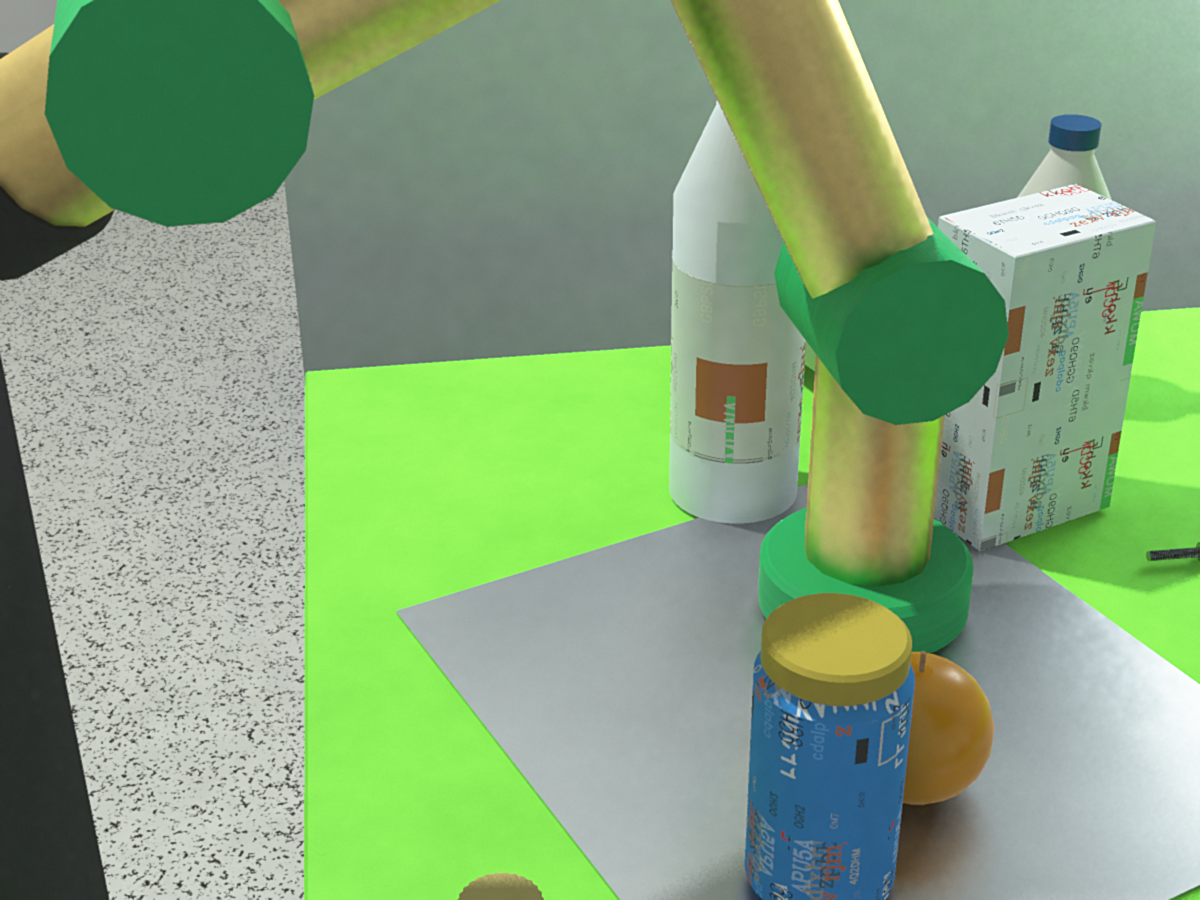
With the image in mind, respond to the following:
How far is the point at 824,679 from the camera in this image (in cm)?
67.0

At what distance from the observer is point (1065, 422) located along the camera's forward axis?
0.966 metres

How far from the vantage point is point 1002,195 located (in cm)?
140.6

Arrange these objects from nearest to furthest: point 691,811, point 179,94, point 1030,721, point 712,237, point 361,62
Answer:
1. point 179,94
2. point 361,62
3. point 691,811
4. point 1030,721
5. point 712,237

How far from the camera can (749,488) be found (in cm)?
99.6

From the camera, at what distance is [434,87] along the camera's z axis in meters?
1.294

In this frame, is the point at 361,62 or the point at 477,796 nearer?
the point at 361,62

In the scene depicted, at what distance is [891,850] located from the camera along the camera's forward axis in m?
0.726

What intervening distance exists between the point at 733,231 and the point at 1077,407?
0.219 metres

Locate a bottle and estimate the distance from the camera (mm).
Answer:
(730, 344), 950 mm

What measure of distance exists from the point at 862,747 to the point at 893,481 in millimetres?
207

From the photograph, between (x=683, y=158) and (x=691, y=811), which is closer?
(x=691, y=811)

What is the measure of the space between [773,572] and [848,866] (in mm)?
219

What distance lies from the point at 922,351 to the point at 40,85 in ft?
1.346

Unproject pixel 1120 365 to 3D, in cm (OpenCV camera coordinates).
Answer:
(28.8, -4.7, 96.7)

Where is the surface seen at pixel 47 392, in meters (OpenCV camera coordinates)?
(-0.907, -0.094, 2.866)

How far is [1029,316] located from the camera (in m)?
0.914

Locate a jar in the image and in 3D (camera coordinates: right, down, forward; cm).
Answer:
(828, 749), at (8.9, 11.7, 68.2)

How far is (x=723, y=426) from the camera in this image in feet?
3.203
